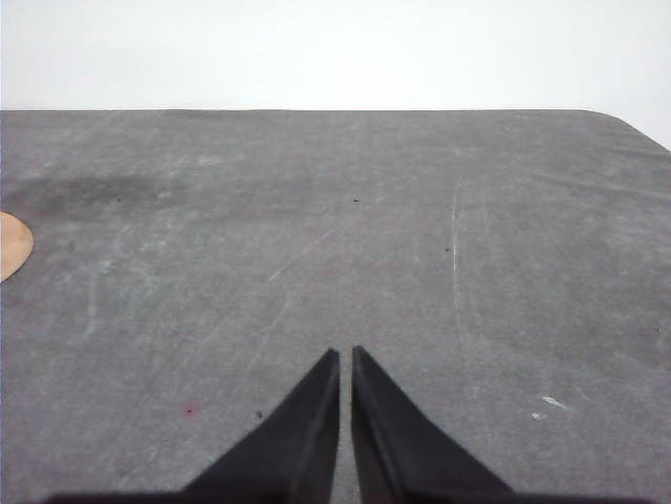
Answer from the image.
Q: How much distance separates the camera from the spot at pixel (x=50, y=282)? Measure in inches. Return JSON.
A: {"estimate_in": 13.4}
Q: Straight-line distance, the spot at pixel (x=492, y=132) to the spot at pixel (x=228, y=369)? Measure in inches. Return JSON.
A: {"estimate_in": 18.8}
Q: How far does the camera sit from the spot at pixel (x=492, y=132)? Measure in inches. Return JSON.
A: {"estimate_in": 24.1}
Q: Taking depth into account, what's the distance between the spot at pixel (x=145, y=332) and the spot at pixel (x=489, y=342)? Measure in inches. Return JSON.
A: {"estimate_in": 8.4}
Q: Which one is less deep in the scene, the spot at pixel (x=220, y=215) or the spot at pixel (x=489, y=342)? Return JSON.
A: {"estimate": "spot at pixel (x=489, y=342)"}
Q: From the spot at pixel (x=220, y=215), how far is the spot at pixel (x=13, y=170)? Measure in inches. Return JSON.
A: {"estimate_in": 10.3}
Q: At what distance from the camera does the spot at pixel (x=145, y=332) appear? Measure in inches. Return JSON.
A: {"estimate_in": 11.8}
